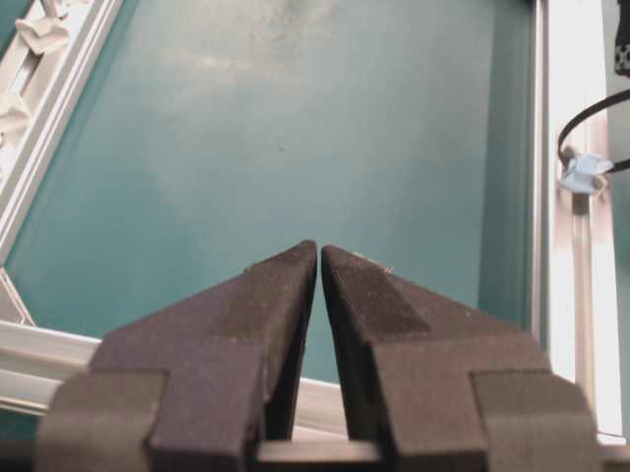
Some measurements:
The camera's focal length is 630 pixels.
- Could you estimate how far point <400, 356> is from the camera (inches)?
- about 3.0in
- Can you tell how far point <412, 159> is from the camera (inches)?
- about 12.6in
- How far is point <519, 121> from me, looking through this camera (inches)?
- about 13.2in
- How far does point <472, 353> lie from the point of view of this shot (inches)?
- about 3.0in
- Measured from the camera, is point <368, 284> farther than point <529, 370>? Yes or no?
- yes
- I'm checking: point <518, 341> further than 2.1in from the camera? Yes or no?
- yes
